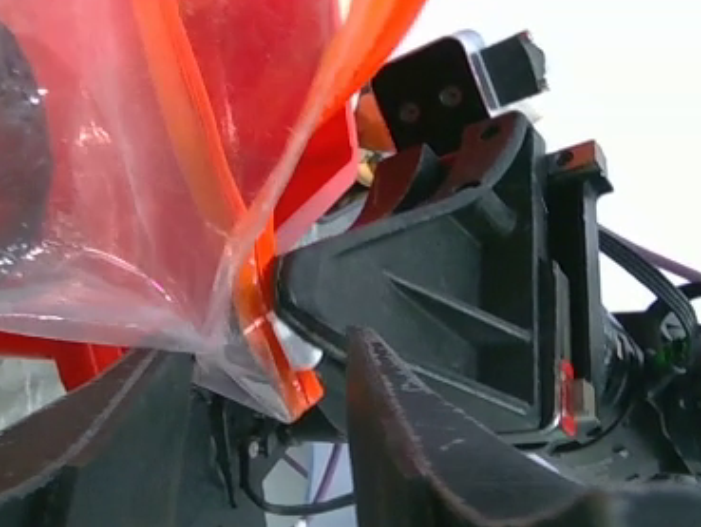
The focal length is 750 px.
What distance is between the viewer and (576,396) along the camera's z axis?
0.20 metres

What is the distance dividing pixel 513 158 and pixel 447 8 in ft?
1.76

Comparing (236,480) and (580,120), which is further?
(580,120)

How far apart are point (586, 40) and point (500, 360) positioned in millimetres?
575

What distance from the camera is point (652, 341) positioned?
0.27 metres

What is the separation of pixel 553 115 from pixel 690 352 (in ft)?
1.64

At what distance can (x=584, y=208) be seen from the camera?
23.0cm

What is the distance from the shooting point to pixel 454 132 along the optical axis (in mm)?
281

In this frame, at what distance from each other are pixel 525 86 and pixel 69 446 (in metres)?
0.23

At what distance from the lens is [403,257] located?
0.609 ft

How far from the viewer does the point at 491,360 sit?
0.20 m

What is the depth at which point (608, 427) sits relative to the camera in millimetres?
261

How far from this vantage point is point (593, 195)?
0.24 meters

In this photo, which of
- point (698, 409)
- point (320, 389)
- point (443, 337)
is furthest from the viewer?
point (698, 409)

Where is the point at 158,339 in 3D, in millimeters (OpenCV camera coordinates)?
(-35, 14, 134)

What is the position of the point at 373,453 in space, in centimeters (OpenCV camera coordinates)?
(0.3, 2.6, 10.2)

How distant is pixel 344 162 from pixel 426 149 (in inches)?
7.39

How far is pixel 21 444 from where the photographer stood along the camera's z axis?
0.08 metres

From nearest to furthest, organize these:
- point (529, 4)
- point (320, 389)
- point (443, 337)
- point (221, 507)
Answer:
1. point (320, 389)
2. point (443, 337)
3. point (221, 507)
4. point (529, 4)

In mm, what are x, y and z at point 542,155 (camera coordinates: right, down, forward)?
(60, -34, 238)

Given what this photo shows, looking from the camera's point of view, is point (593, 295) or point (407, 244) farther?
point (593, 295)

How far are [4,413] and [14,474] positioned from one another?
219mm

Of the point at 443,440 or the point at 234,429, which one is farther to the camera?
the point at 234,429
